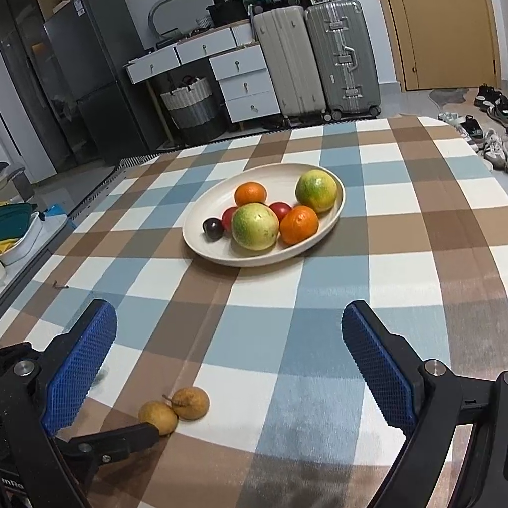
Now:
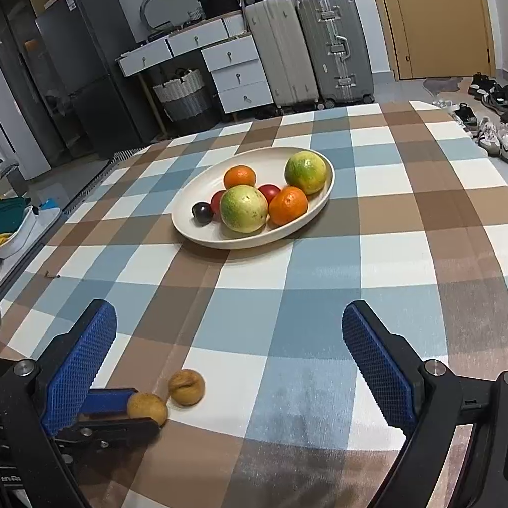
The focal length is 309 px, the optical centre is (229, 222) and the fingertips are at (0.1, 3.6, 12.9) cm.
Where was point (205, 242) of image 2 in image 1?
[216, 259]
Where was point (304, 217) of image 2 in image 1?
[315, 237]
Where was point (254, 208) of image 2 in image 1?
[266, 227]
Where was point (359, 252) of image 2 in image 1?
[368, 272]
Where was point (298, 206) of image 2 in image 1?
[309, 225]
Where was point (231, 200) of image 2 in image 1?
[243, 219]
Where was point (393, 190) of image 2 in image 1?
[402, 210]
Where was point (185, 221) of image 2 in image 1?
[195, 237]
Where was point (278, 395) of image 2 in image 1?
[288, 412]
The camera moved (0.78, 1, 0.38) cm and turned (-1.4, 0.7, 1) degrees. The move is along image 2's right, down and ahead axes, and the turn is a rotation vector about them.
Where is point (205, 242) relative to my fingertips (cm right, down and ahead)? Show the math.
In image 1: (216, 259)
Lens distortion: small
Corrected for the turn = (216, 259) rotated by (1.4, -0.7, -1) degrees = (213, 252)
Disparity in y = 252 − 242 = 10 px
Pixels from centre = 252 − 222 = 30 px
Depth = (focal length × move down − pixels from centre × move ahead) / disparity = (309 × 1 − 30 × 0.38) / 10 = (309 − 11.4) / 10 = 297.6 / 10 = 29.8 cm
Right of the camera = (x − centre x) × depth / focal length = (205 − 229) × 29.8 / 309 = -2.3 cm
Down from the camera = (y − centre y) × depth / focal length = (242 − 222) × 29.8 / 309 = 1.9 cm
Offset = (right, down, depth) − fingertips = (-2.3, 1.9, 29.8) − (0.1, 3.6, 12.9) = (-2.4, -1.7, 16.9) cm
Between the fingers? no
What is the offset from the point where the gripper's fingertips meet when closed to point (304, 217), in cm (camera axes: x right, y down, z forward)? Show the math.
In image 1: (315, 237)
Lens distortion: small
Corrected for the turn = (315, 237) rotated by (1.4, -0.7, -1) degrees = (311, 228)
Disparity in y = 228 − 217 = 11 px
Pixels from centre = 228 − 222 = 6 px
Depth = (focal length × move down − pixels from centre × move ahead) / disparity = (309 × 1 − 6 × 0.38) / 11 = (309 − 2.28) / 11 = 306.72 / 11 = 27.9 cm
Right of the camera = (x − centre x) × depth / focal length = (304 − 229) × 27.9 / 309 = 6.8 cm
Down from the camera = (y − centre y) × depth / focal length = (217 − 222) × 27.9 / 309 = -0.5 cm
Offset = (right, down, depth) − fingertips = (6.8, -0.5, 27.9) − (0.1, 3.6, 12.9) = (6.7, -4.1, 15.0) cm
Between the fingers? no
